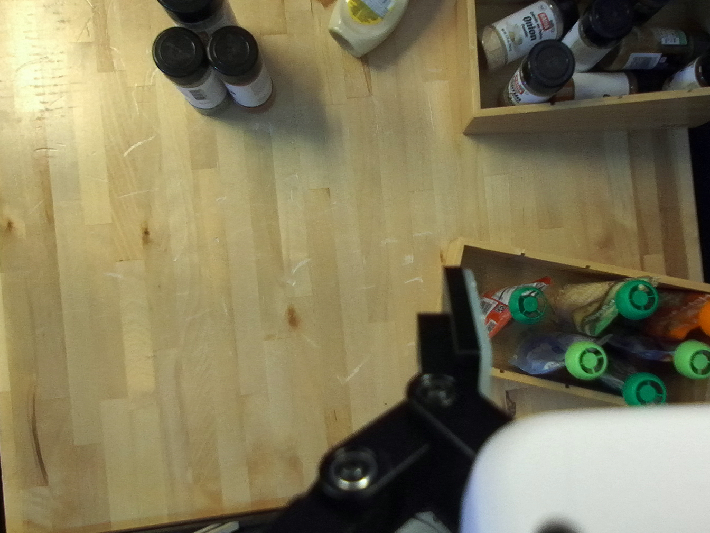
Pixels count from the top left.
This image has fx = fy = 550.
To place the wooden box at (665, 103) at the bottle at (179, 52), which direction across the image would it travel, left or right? left
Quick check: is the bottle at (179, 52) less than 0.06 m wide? Yes.
